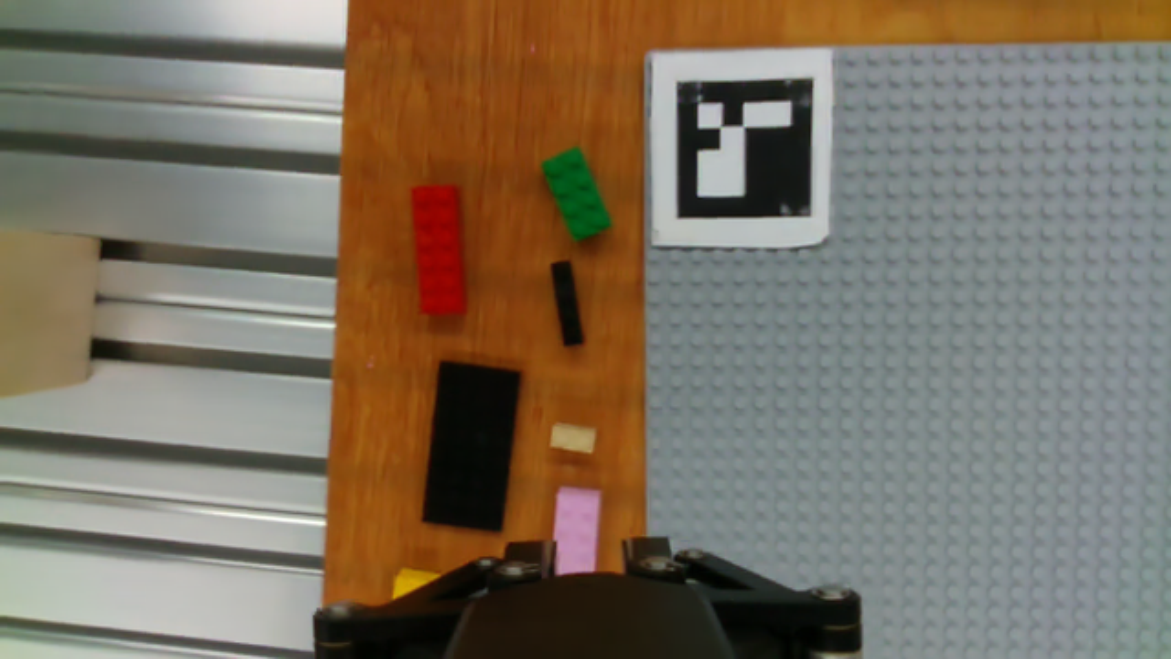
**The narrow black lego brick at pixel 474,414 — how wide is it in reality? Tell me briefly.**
It's about 0.031 metres across.

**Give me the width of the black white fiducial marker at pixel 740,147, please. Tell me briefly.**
Just about 0.067 metres.

